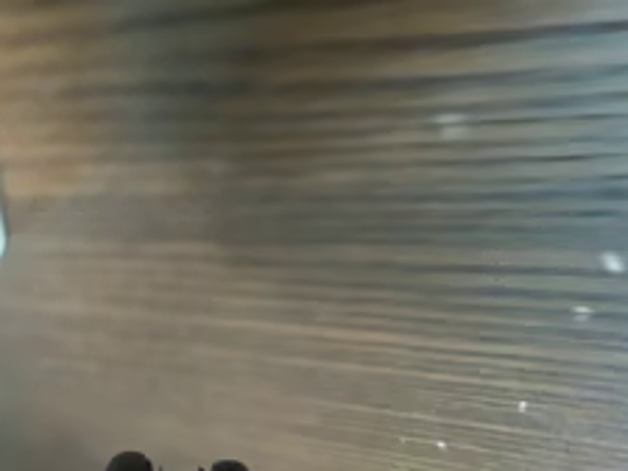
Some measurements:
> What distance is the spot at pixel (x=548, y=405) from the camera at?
About 120mm
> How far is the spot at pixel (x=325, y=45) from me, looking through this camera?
About 77mm
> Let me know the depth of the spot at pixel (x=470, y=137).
About 81mm
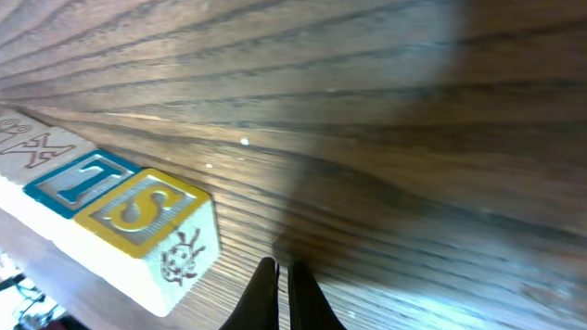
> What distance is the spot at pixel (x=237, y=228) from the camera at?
About 102mm
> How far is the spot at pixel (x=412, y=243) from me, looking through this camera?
About 69mm
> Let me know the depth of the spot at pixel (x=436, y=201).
About 61mm
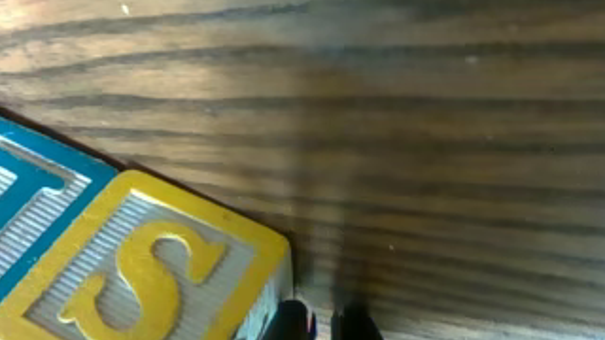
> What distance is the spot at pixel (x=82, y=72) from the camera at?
About 87mm
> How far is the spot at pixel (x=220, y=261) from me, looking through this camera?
About 89mm
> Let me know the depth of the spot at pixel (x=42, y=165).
About 100mm
